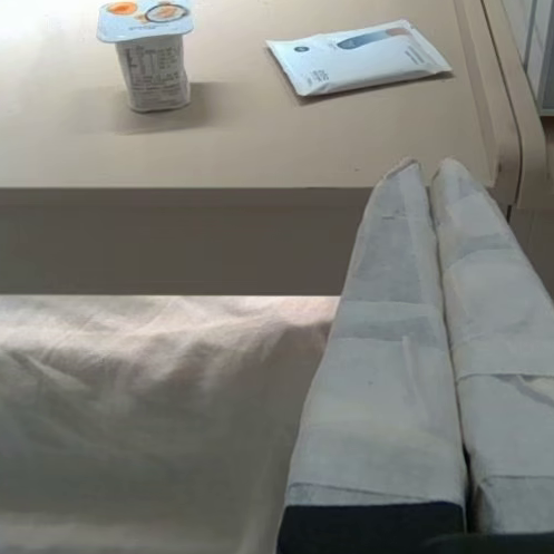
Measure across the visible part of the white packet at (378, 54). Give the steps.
Physical span ~ 12.3 cm
Edge pixels: (283, 70), (433, 46)
Span in pixels = sqrt((433 - 283)**2 + (70 - 46)**2) = 152 px
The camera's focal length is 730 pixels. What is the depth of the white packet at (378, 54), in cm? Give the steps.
Depth = focal length * physical span / span in pixels = 730 * 12.3 / 152 = 59.1 cm
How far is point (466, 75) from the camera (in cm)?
56.0
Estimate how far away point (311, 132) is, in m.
0.50
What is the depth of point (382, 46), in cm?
58.7
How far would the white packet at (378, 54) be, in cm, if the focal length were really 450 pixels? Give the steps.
Depth = focal length * physical span / span in pixels = 450 * 12.3 / 152 = 36.4 cm
